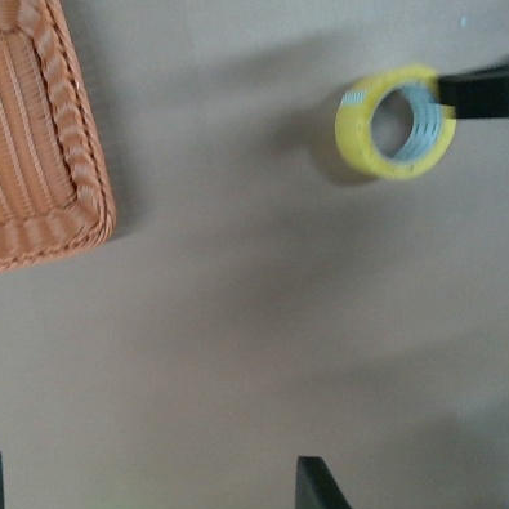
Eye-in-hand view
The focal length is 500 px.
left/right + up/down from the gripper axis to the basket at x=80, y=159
It's 8.7 cm to the left and 16.4 cm up.
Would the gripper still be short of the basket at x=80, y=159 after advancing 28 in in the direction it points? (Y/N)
N
